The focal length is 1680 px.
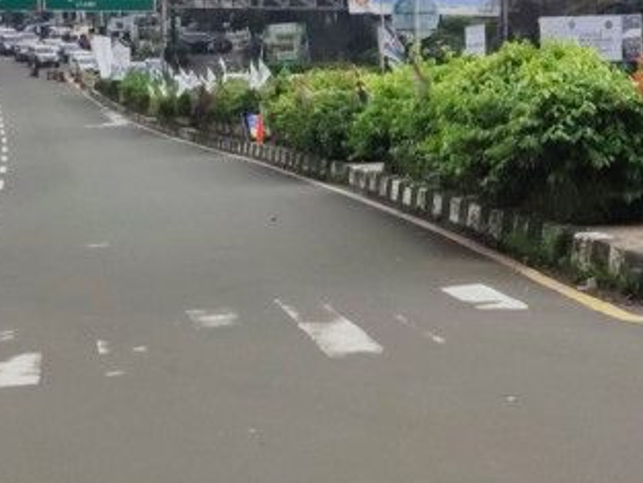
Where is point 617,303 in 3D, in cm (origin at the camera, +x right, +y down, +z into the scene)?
(207, 43, 1163)

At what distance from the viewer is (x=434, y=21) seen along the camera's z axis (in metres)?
68.8

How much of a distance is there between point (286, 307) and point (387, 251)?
3669mm

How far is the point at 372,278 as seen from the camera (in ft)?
44.8

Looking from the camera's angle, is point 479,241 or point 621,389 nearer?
point 621,389

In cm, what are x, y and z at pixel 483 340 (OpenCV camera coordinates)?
(99, 60, 1022)

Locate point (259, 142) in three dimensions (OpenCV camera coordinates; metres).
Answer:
(-1.32, -2.12, 36.22)

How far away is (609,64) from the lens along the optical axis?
14578 millimetres

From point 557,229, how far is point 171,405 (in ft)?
19.5

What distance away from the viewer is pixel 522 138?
1391cm

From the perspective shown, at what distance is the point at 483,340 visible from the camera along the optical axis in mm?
10215

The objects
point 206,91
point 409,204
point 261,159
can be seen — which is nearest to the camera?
point 409,204

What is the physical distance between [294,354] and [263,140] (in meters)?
26.3

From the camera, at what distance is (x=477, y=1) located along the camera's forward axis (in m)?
74.6

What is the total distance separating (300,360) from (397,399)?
1.44 meters

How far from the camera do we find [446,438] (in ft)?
24.3

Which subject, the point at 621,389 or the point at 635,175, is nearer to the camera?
the point at 621,389

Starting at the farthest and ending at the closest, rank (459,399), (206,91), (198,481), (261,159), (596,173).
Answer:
(206,91) → (261,159) → (596,173) → (459,399) → (198,481)

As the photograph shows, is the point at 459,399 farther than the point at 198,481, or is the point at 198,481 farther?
the point at 459,399

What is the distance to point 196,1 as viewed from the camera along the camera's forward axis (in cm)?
7275

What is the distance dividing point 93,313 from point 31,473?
16.6 feet

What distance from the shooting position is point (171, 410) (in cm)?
843

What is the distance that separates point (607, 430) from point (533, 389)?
1100 mm
